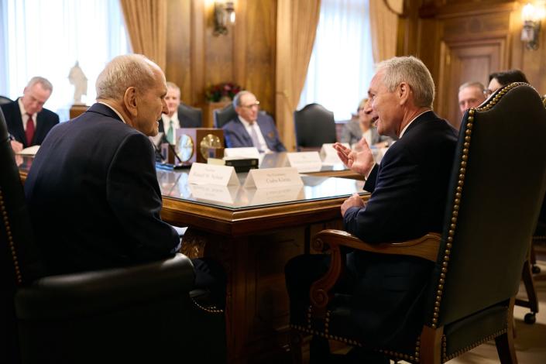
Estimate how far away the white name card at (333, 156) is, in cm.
422.7
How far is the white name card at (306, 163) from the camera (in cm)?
384.6
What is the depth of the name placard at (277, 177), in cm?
260.9
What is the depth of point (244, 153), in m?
3.828
